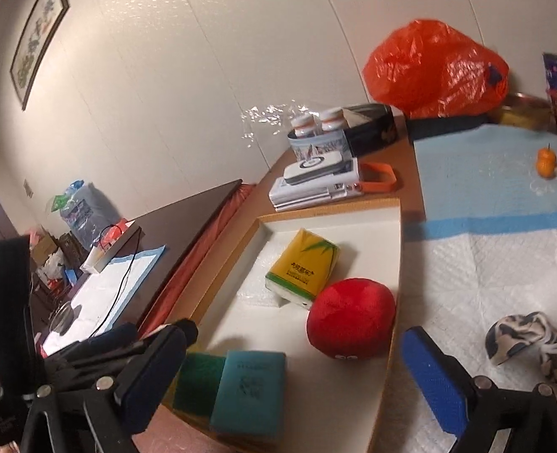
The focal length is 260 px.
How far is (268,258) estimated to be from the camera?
34.6 centimetres

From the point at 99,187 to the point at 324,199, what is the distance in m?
1.519

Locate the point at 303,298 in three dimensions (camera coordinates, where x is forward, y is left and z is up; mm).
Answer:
(235, -23, -68)

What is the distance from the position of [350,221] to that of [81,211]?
1571 millimetres

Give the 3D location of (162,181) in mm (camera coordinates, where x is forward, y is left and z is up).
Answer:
(1120, 541, 218)

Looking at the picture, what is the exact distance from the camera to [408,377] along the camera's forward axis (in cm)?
15.1

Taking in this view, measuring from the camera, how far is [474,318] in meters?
0.160

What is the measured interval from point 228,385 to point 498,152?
0.523 meters

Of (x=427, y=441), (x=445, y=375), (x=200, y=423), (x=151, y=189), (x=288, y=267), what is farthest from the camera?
(x=151, y=189)

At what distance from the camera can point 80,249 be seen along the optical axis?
1923 mm

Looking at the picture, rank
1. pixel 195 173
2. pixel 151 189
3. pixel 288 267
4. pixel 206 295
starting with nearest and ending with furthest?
pixel 288 267 < pixel 206 295 < pixel 195 173 < pixel 151 189

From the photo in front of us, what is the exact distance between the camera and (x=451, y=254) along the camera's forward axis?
22.4cm

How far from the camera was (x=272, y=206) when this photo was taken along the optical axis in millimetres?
467

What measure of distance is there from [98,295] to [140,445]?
0.715 m

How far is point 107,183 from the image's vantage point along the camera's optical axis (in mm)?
1272

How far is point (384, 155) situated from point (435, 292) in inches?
13.46

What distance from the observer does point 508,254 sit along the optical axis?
0.610ft

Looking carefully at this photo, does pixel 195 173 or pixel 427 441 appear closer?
pixel 427 441

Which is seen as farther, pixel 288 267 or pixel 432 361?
pixel 288 267

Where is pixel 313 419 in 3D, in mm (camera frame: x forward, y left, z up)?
(154, -24, -144)

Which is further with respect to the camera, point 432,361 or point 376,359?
point 376,359

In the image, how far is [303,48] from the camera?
617mm

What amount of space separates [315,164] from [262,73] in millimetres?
499
